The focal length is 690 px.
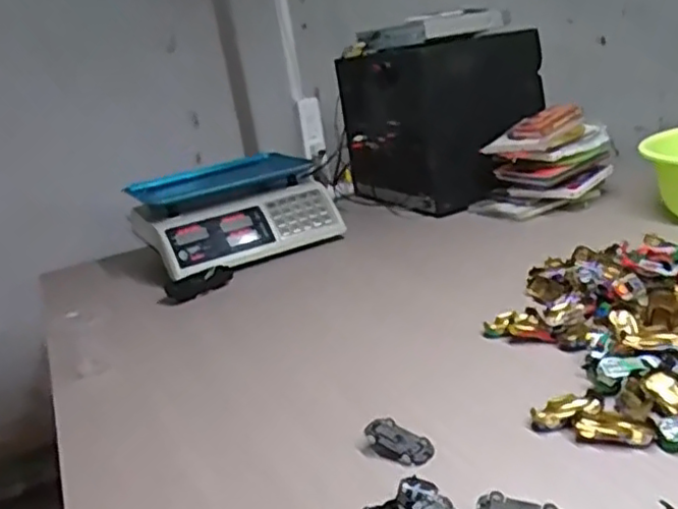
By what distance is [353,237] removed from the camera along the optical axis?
1280 millimetres

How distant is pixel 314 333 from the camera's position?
114.9cm

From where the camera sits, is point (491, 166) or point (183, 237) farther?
point (491, 166)

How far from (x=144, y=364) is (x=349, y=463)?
15.41 inches

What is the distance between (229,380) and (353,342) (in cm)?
21.4

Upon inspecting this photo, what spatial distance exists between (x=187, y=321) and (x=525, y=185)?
2.086 feet

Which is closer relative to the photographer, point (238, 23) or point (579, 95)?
point (238, 23)

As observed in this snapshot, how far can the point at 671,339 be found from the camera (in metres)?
0.678

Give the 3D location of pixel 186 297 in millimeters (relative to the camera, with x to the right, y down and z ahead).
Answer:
(-245, 70, 1107)

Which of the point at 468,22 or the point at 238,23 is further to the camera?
the point at 238,23

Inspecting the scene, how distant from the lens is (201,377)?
1.041 meters

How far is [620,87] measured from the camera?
7.617 feet

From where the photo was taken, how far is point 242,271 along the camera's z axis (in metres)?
1.173

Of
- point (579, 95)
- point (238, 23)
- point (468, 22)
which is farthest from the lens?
point (579, 95)

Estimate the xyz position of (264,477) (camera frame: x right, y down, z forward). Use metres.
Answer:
(-0.121, 0.362, 1.113)

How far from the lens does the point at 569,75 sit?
2.049 meters

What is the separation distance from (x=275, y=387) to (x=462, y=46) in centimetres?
69.8

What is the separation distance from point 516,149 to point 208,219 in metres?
0.554

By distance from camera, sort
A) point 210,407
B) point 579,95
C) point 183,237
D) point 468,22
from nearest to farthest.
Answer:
point 210,407, point 183,237, point 468,22, point 579,95

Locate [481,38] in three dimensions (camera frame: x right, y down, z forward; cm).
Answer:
(26.3, -40.1, 127.4)

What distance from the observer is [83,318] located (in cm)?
87.6

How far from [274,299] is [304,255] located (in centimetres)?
10.9

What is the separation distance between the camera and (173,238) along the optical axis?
3.822 feet
